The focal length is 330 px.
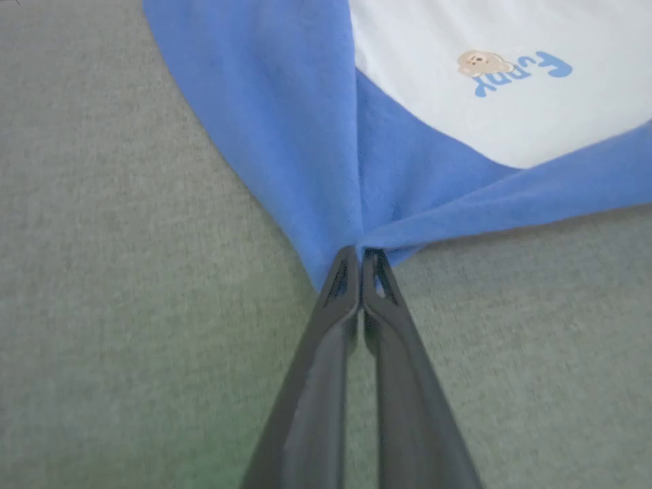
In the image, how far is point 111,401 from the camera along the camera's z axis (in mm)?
120

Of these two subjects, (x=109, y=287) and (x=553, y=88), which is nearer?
(x=109, y=287)

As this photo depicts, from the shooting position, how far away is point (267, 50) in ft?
0.557

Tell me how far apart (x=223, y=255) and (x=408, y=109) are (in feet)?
0.359

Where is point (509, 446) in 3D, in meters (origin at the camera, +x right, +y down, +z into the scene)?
(0.065, 0.072, 0.114)

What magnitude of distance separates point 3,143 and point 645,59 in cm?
35.5

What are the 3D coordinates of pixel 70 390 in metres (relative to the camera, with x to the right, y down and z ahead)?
(-0.091, 0.052, 0.122)

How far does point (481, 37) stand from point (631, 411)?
0.197 meters

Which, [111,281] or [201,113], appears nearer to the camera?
[111,281]

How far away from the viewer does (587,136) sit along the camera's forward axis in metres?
0.155

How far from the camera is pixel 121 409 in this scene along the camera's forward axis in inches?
4.71

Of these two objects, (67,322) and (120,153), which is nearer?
(67,322)

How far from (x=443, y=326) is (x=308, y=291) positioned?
53 mm

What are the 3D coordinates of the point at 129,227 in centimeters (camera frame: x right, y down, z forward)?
(-8.1, -0.7, 14.2)

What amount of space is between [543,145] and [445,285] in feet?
0.295

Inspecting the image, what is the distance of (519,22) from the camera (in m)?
0.188

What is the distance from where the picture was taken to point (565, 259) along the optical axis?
0.133m

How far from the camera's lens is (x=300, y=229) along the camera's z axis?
0.129m

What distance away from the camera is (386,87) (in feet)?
0.533

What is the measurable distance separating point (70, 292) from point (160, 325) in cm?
4.0

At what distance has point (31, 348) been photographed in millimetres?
127
